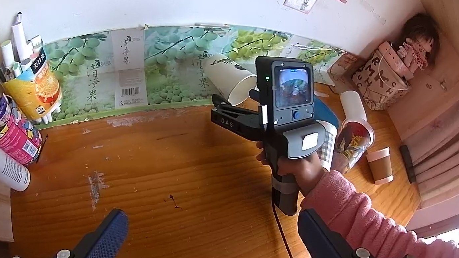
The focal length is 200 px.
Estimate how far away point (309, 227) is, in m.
0.092
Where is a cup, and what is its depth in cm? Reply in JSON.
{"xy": [231, 79], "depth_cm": 30.8}
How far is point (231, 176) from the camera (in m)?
0.318
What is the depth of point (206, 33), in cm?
32.6
